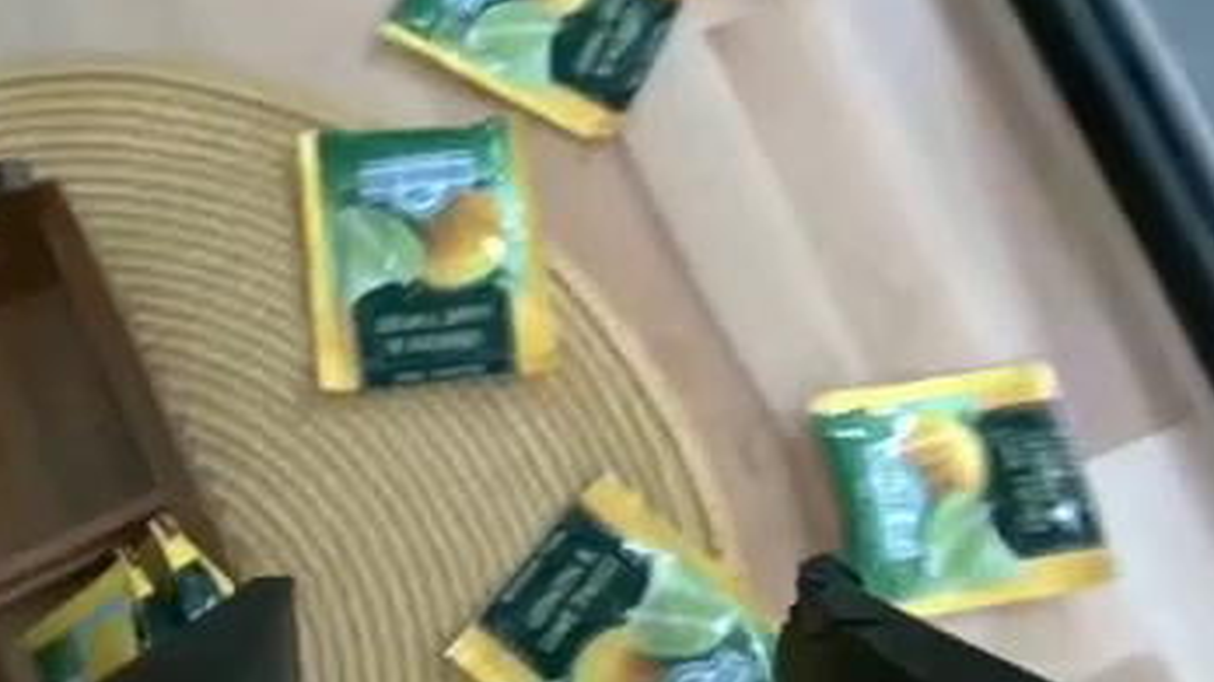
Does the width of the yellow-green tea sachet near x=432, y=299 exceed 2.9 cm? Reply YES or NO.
YES
